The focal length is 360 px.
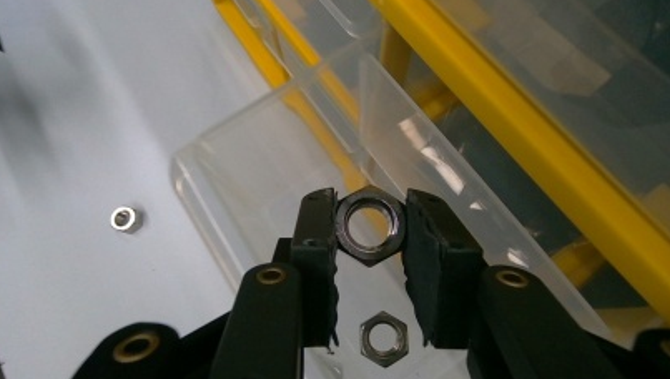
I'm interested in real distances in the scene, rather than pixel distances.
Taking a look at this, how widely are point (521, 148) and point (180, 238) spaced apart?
0.922ft

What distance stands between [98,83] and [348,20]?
338mm

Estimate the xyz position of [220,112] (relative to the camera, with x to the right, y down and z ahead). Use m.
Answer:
(-0.110, -0.074, 0.344)

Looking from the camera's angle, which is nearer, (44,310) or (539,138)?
(539,138)

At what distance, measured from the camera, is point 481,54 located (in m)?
0.101

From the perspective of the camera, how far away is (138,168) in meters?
0.329

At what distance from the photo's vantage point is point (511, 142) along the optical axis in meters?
0.100

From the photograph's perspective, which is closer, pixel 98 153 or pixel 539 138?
pixel 539 138

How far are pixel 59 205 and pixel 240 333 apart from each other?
1.163 feet

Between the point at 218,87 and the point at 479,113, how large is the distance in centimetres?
30.4

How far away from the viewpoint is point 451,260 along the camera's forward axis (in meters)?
0.073

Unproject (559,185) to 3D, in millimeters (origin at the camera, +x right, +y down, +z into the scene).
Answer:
(59, -1, 94)

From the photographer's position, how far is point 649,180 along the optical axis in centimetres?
8.5

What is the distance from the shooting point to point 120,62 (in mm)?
370

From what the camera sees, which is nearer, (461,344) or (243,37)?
(461,344)

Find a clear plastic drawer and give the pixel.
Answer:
(256, 198)

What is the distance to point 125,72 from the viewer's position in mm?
366

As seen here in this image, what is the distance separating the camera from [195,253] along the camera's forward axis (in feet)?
0.986

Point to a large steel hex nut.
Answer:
(369,225)
